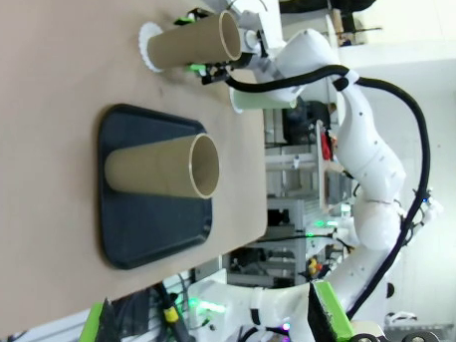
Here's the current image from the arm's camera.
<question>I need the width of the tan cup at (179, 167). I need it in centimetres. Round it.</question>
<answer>7</answer>
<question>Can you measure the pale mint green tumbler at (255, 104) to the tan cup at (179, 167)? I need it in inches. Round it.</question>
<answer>22</answer>
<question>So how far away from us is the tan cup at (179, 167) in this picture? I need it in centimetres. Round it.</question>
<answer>45</answer>
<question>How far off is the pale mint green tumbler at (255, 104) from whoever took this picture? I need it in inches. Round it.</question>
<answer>37</answer>
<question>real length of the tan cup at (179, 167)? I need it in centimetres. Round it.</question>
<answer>17</answer>
